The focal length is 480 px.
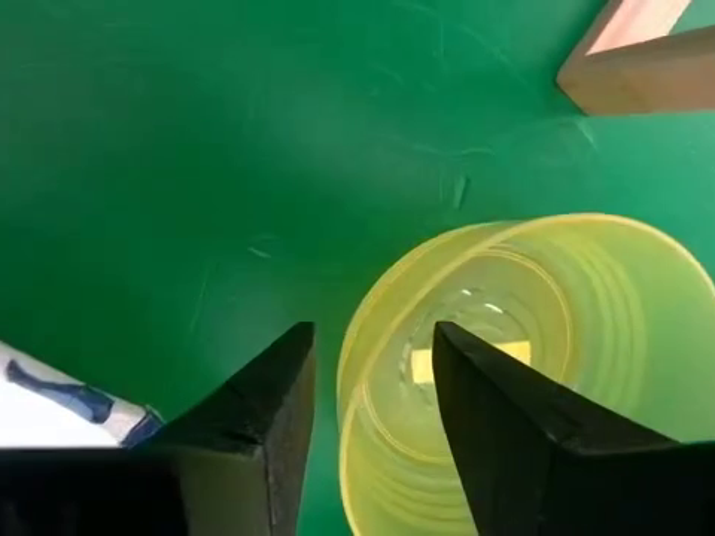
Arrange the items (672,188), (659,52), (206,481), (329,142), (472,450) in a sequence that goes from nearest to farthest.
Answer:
1. (206,481)
2. (472,450)
3. (659,52)
4. (329,142)
5. (672,188)

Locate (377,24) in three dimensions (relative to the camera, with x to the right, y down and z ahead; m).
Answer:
(0.006, -0.072, 0.142)

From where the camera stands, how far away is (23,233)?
0.132m

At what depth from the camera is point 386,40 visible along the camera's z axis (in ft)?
0.470

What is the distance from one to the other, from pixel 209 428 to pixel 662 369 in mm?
154

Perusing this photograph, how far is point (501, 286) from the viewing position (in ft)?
0.509

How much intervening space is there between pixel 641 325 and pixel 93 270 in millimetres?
171

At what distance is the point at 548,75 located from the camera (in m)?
0.158

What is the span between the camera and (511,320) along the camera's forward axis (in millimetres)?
160

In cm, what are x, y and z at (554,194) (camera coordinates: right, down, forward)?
(6.8, -2.5, 16.8)

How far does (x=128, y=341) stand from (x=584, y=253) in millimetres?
143

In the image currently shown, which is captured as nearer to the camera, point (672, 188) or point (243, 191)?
point (243, 191)

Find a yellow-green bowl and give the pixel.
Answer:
(538, 358)

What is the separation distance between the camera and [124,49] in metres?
0.128

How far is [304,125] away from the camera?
0.144 m

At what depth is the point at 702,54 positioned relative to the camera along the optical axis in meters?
0.109

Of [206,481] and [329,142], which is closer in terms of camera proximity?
[206,481]

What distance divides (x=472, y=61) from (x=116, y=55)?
104mm
